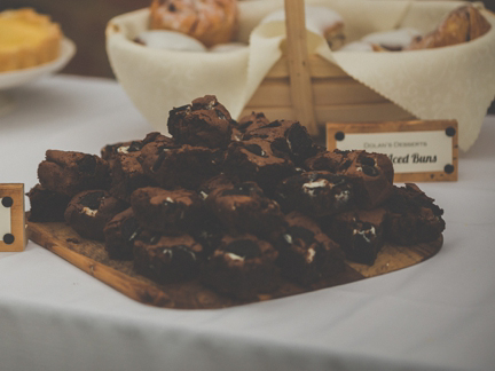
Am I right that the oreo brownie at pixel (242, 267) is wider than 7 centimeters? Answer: no
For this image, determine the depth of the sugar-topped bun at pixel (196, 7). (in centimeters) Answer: 130.7 centimeters
